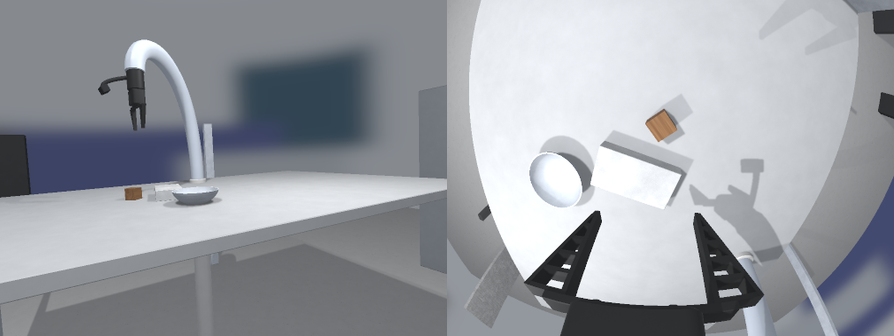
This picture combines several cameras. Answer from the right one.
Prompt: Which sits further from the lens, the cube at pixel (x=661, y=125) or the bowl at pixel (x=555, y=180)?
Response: Of the bowl at pixel (x=555, y=180) and the cube at pixel (x=661, y=125), the one sitting further away is the bowl.

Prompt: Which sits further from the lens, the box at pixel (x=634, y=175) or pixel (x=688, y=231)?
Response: Of pixel (x=688, y=231) and the box at pixel (x=634, y=175), the one sitting further away is pixel (x=688, y=231).

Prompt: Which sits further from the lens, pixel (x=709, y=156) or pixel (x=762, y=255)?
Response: Of pixel (x=762, y=255) and pixel (x=709, y=156), the one sitting further away is pixel (x=762, y=255).

